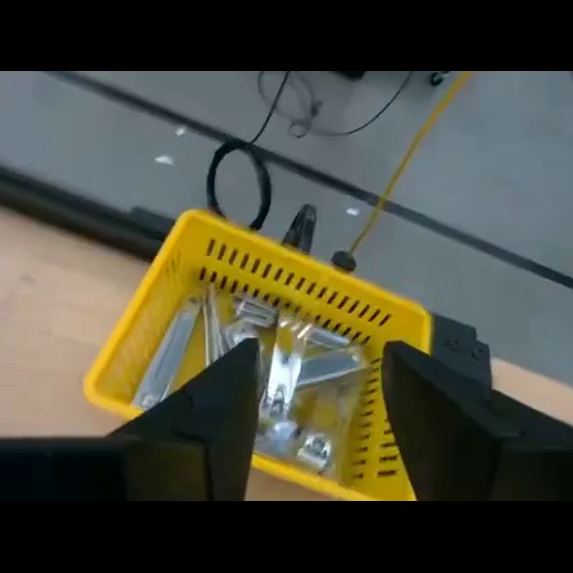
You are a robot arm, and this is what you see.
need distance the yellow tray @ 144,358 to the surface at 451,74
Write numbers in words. Two hundred fifty-two centimetres
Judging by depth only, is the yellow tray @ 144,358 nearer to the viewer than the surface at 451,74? Yes
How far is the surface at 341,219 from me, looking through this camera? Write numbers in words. One hundred forty-five centimetres
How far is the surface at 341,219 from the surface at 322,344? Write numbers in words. One hundred twenty-four centimetres
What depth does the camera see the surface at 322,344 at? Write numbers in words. Twenty-six centimetres
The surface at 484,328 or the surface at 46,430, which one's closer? The surface at 46,430
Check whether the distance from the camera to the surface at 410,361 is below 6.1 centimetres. No
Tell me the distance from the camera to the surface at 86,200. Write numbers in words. Twenty-four centimetres
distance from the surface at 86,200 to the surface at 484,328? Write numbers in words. One hundred forty-three centimetres
